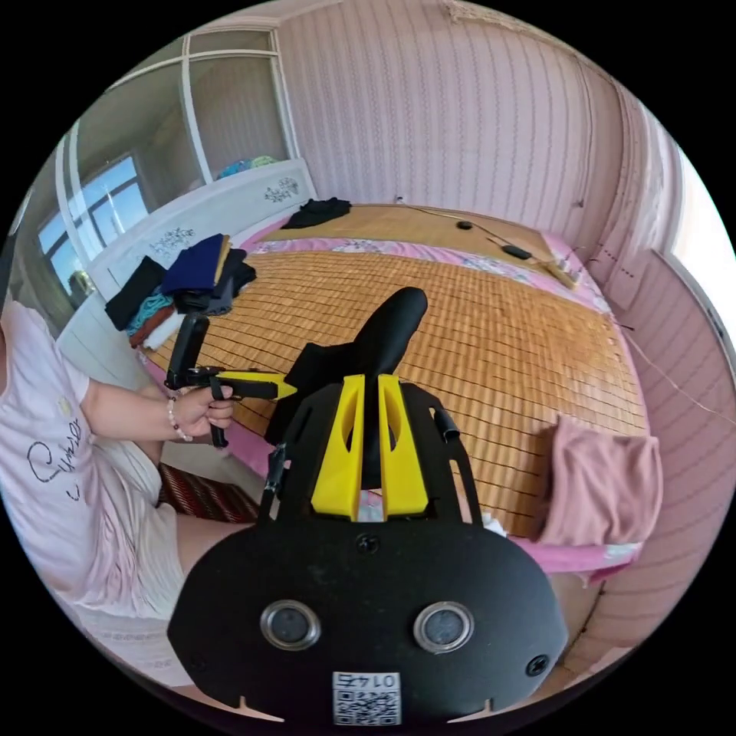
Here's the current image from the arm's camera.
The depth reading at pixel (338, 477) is 66 mm.
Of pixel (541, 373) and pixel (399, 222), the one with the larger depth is pixel (399, 222).
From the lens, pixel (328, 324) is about 571 mm away.
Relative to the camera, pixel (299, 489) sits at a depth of 62 mm.
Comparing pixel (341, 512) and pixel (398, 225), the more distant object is pixel (398, 225).
